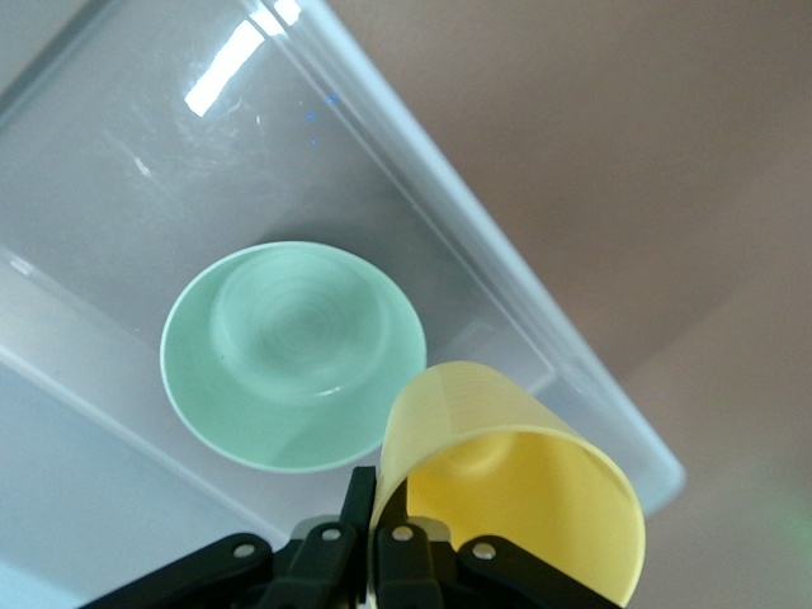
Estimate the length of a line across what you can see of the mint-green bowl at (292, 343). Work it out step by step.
Real size ≈ 12.7 cm
Edge pixels: (229, 457), (346, 253)
Apparent size = sqrt((346 - 229)^2 + (457 - 253)^2) = 235 px
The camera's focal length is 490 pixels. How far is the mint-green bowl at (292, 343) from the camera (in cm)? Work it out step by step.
Distance = focal length * real size / apparent size = 490 * 12.7 / 235 = 26.5 cm
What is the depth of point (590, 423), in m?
0.337
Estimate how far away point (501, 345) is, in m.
0.303
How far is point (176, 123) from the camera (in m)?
0.227
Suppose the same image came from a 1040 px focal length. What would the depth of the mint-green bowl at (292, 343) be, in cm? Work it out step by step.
Distance = focal length * real size / apparent size = 1040 * 12.7 / 235 = 56.2 cm
